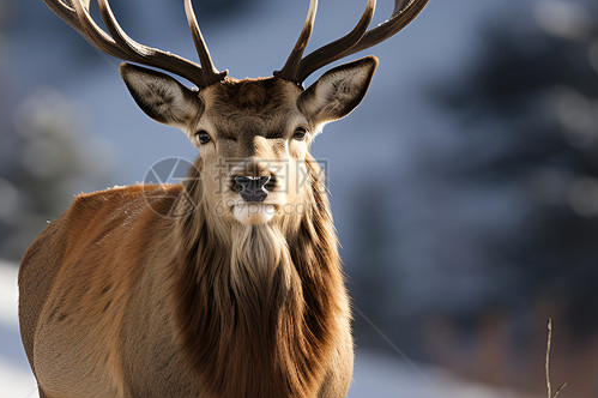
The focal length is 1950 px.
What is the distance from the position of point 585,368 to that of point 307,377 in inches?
1025

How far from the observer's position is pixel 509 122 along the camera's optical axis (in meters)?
44.3

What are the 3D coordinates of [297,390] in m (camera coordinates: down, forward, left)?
(0.80, 8.12, 0.01)

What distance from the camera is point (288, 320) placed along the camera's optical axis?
8349 mm

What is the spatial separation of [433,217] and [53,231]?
4933 cm

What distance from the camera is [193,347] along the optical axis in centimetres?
813

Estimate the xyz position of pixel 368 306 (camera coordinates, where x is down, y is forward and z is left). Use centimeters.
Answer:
(289, 5263, -187)

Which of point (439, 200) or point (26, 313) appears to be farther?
point (439, 200)

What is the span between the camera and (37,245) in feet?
38.5

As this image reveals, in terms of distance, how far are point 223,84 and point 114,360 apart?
1.33m

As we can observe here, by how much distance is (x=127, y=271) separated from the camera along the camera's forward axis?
9145 mm

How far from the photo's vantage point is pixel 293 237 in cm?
865

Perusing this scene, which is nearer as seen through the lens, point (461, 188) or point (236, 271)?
point (236, 271)

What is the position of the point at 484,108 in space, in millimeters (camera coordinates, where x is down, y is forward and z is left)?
(-2062, 44525, -4229)

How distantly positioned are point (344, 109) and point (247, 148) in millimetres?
940

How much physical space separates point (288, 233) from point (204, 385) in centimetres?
96

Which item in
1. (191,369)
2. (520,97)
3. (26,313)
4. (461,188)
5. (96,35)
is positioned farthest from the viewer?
(461,188)

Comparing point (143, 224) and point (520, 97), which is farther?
point (520, 97)

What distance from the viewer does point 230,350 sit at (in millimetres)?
8186

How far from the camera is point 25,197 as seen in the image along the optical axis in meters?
55.4

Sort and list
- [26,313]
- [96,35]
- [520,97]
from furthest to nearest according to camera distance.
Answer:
[520,97], [26,313], [96,35]

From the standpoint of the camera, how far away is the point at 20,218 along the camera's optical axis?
2136 inches

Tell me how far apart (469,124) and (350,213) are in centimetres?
1391
